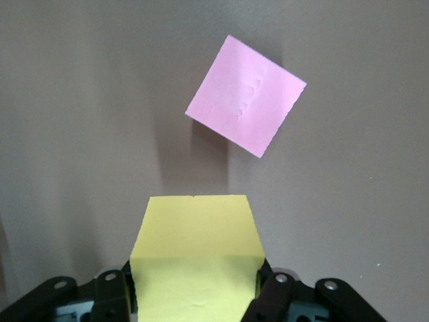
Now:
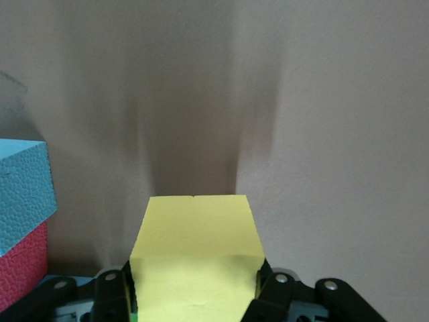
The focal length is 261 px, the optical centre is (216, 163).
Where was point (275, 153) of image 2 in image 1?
[97, 217]
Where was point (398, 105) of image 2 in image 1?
[172, 173]
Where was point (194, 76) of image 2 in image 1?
[27, 173]
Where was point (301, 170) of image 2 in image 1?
[120, 226]
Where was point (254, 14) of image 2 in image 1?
[54, 129]
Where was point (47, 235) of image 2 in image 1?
out of view
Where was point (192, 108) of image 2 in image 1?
[31, 193]
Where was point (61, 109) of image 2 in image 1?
out of view
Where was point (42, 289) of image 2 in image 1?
on the gripper
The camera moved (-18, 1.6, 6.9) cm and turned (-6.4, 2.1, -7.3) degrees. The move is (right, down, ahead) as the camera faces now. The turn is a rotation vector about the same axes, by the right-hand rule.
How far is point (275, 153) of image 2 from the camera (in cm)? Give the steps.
In image 1: (97, 217)
Lens distortion: small
With the camera's turn undone = (97, 217) rotated by (6.4, -2.1, 7.3) degrees = (83, 172)
Disparity in x = 83 - 275 = -192 px
Pixels from centre = 83 - 216 = -133 px
Depth = (focal length · move right - pixels from centre · move ahead) / disparity = (261 · (-18) - (-133) · 6.9) / (-192) = (-4698 - (-917.7)) / (-192) = -3780.3 / (-192) = 19.7 cm
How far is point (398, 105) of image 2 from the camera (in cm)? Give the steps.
In image 1: (172, 173)
Lens distortion: small
With the camera's turn undone = (172, 173) rotated by (6.4, -2.1, 7.3) degrees = (163, 137)
Disparity in x = 163 - 398 = -235 px
Pixels from centre = 163 - 216 = -53 px
Depth = (focal length · move right - pixels from centre · move ahead) / disparity = (261 · (-18) - (-53) · 6.9) / (-235) = (-4698 - (-365.7)) / (-235) = -4332.3 / (-235) = 18.4 cm
